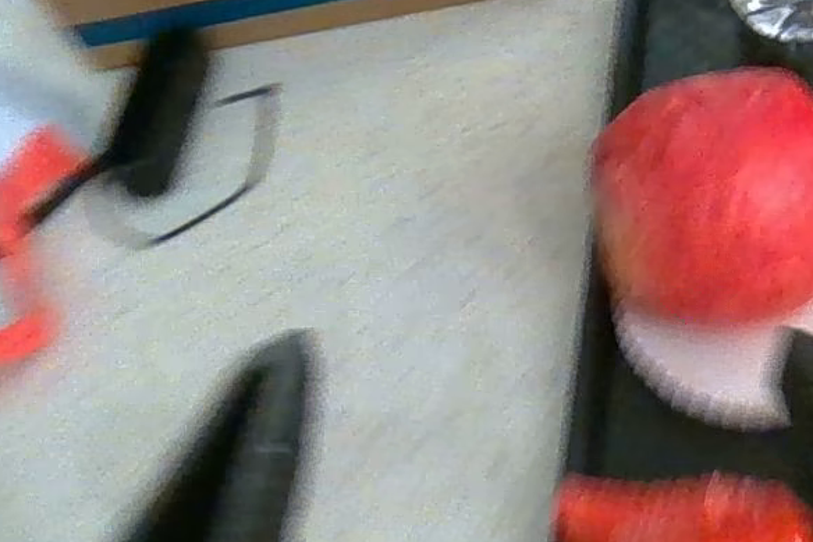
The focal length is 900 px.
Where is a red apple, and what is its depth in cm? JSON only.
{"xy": [721, 190], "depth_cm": 24.2}
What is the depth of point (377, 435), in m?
0.323
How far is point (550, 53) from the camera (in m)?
0.396
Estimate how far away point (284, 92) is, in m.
0.433
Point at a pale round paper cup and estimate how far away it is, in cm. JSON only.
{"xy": [709, 368], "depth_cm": 28.6}
